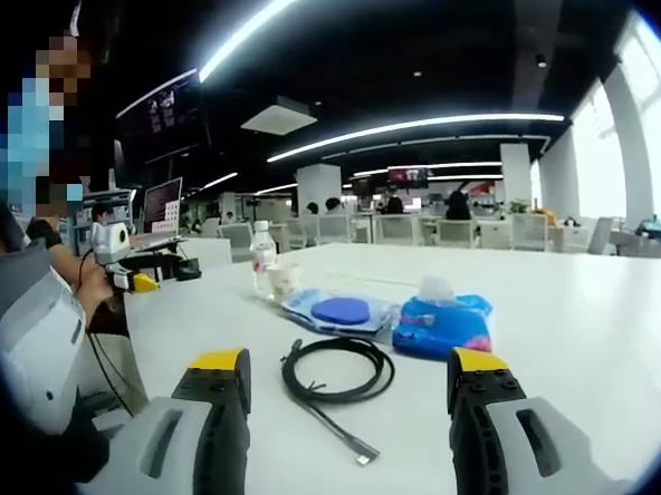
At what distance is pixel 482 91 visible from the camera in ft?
8.002

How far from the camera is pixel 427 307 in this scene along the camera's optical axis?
299 millimetres

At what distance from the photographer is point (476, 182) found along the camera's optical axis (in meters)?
4.359

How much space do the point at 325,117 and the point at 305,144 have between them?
3.121 ft

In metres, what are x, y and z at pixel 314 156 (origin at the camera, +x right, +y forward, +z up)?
(-0.372, 5.026, 2.033)

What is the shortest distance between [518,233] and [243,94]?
13.725ft

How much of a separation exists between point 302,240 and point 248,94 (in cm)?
244.4

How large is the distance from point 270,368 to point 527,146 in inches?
228.83

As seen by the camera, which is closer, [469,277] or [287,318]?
[287,318]

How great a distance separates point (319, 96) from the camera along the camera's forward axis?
3.135 meters

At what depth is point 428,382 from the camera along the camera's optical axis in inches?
8.73

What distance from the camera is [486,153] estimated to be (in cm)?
412.6

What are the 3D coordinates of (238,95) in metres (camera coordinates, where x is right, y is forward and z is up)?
(-1.404, 2.818, 2.271)

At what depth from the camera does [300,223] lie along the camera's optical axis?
3.626 m

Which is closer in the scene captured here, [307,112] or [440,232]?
[440,232]

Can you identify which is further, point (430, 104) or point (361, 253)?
point (430, 104)

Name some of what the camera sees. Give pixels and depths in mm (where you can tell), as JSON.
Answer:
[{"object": "blue tissue packet", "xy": [443, 322], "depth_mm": 276}, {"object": "black cable", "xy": [335, 371]}]

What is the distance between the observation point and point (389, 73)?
2.470 m
